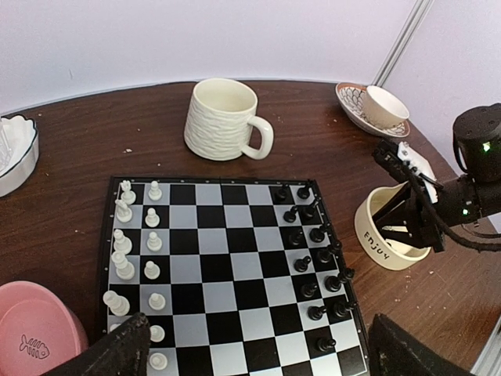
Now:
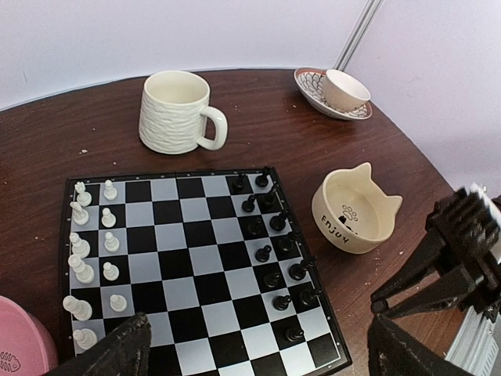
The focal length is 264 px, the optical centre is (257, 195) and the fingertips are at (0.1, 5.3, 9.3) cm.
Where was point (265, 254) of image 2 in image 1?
[304, 264]
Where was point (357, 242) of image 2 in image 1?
[396, 259]
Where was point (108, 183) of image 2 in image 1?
[154, 184]
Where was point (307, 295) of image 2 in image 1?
[341, 307]
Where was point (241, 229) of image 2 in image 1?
[282, 238]
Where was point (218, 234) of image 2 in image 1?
[259, 242]
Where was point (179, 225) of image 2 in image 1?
[222, 230]
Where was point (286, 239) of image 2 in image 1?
[324, 251]
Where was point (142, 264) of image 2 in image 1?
[183, 265]
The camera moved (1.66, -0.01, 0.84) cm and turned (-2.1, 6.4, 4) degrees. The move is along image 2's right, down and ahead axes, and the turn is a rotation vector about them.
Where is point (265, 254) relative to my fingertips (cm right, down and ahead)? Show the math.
Same point in image 1: (304, 264)
Lens distortion: too large to triangulate
Estimated depth ≈ 27.8 cm
Right of the camera = (x - centre x) · depth / focal length = (265 - 257) · 27.8 / 264 = 0.8 cm
Down from the camera = (y - centre y) · depth / focal length = (254 - 195) · 27.8 / 264 = 6.2 cm
Offset = (right, down, depth) - fingertips = (0.8, 6.2, 27.8) - (0.1, 5.3, 9.3) = (0.7, 0.9, 18.5) cm
If I closed now, would that point be between the fingertips? no
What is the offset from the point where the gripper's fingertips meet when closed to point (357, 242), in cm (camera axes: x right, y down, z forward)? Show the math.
Same point in image 1: (396, 259)
Lens distortion: too large to triangulate
Estimated depth ≈ 32.4 cm
Right of the camera ≈ 13.0 cm
Down from the camera ≈ 6.1 cm
Offset = (right, down, depth) - fingertips = (13.0, 6.1, 32.4) - (0.1, 5.3, 9.3) = (12.9, 0.8, 23.1) cm
If I closed now, would that point be between the fingertips? no
